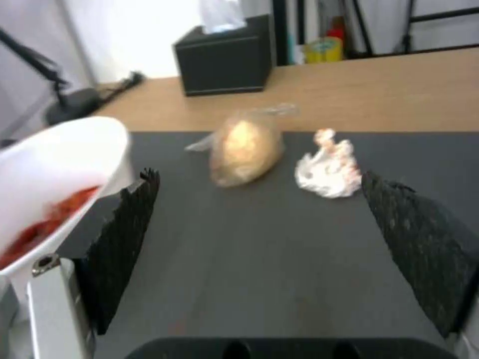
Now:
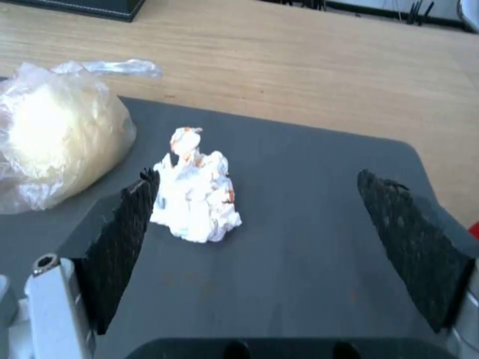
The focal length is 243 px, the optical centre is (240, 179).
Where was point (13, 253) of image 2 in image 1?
[231, 205]
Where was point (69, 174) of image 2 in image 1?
[258, 163]
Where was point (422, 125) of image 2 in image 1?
out of view
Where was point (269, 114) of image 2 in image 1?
[373, 129]
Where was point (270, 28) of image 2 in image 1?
[365, 75]
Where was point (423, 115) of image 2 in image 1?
out of view
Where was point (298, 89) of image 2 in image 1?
[395, 111]
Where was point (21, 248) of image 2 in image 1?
[235, 203]
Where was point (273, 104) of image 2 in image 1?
[375, 123]
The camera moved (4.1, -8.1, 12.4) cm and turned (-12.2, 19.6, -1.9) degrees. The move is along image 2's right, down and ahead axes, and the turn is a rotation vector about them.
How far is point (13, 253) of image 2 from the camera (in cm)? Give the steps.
Match in image 1: (231, 205)
Lens distortion: small, but non-square pixels can throw off triangulation
Estimated depth ≈ 16.7 cm
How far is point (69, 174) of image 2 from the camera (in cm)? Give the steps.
Match in image 1: (258, 163)
Lens distortion: small
With the camera's turn undone = (258, 163) rotated by (12.2, -19.6, 1.9) degrees = (173, 107)
Parallax in x = 173 − 69 = 104 px
Pixels from centre = 173 − 240 = -67 px
Depth = (focal length × move right − pixels from centre × move ahead) / parallax = (243 × 4.1 − (-67) × 12.4) / 104 = (996.3 − (-830.8)) / 104 = 1827.1 / 104 = 17.6 cm
